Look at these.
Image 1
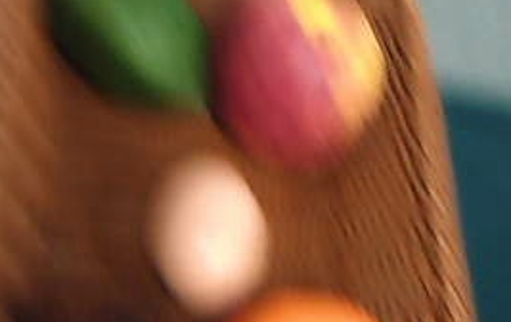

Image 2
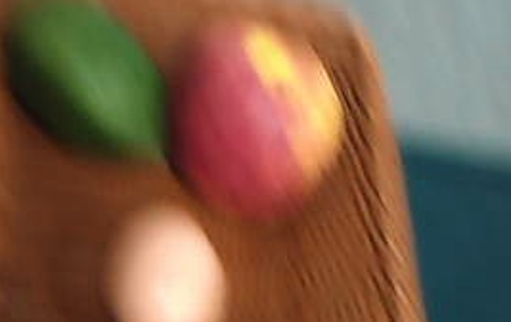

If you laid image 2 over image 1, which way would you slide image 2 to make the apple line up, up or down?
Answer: Up.
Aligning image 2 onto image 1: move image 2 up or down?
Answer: Up.
